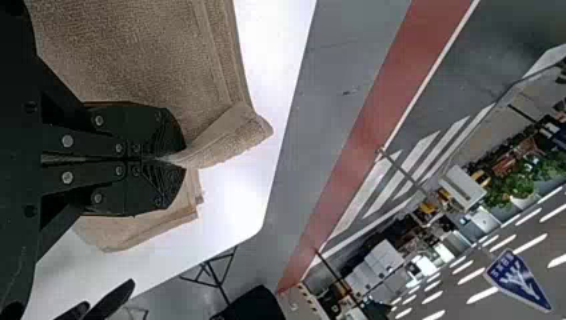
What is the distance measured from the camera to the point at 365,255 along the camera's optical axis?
8702mm

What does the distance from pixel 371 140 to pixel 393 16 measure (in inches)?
59.59

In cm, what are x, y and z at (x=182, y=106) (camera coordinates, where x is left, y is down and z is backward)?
(12.1, -6.3, -34.5)

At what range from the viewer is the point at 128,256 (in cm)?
52.9

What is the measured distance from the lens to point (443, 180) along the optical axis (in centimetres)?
706.6

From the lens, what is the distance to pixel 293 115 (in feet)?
6.346

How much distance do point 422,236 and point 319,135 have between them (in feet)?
27.491

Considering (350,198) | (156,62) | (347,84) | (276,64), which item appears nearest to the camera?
(156,62)

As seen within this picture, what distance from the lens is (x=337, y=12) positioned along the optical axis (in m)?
1.511

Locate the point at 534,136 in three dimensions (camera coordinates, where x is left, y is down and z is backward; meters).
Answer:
(-9.446, -0.835, -10.749)

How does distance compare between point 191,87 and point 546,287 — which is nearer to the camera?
point 191,87

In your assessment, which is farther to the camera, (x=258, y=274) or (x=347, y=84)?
(x=258, y=274)

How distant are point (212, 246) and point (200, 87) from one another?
1.516 ft

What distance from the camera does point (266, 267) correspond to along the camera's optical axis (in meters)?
4.223

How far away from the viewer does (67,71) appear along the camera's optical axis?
0.840 ft

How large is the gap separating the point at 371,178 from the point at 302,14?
3.989 m

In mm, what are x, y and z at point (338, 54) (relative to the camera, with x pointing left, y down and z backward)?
(-336, -639, -1754)

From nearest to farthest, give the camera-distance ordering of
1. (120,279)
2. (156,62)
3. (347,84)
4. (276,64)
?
(156,62) → (276,64) → (120,279) → (347,84)

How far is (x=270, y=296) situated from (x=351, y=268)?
513.4 centimetres

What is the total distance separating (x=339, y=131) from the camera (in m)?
2.494

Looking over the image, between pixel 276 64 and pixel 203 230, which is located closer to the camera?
pixel 276 64

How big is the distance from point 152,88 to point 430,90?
10.833 ft

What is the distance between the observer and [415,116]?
338.8 cm
